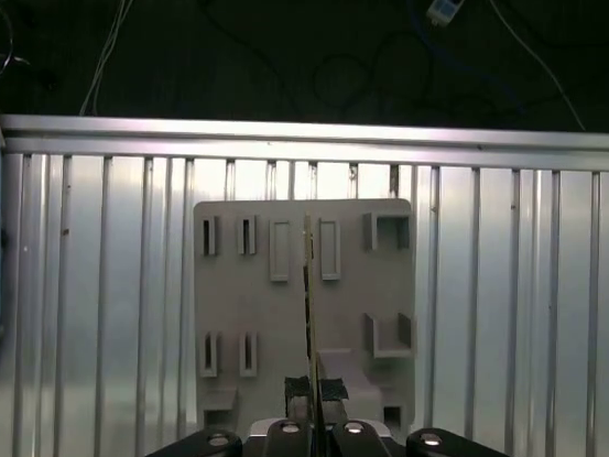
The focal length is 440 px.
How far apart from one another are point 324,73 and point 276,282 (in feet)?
3.282

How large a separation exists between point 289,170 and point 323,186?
0.121 ft

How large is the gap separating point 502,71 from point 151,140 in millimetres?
1209

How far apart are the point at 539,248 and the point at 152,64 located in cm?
117.2

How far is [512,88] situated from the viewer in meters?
1.303

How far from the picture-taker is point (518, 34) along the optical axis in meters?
1.306

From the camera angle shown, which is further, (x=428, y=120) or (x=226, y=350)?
(x=428, y=120)

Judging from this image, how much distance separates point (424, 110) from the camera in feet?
4.221

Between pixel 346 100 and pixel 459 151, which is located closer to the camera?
pixel 459 151

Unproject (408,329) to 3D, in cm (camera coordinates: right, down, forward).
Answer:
(9.1, 9.0, 38.8)

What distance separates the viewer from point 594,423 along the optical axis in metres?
0.429

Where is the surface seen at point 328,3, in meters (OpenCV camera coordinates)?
(0.071, -0.658, 1.274)

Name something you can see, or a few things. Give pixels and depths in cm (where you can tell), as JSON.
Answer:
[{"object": "grey tray", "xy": [348, 303], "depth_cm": 41.5}, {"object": "ram", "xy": [310, 292]}]

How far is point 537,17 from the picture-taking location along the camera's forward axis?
4.300 feet

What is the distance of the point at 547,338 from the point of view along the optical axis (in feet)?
1.411

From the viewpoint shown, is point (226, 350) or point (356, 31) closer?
point (226, 350)

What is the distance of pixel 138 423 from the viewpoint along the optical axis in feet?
1.353

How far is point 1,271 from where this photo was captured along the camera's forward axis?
0.405 metres
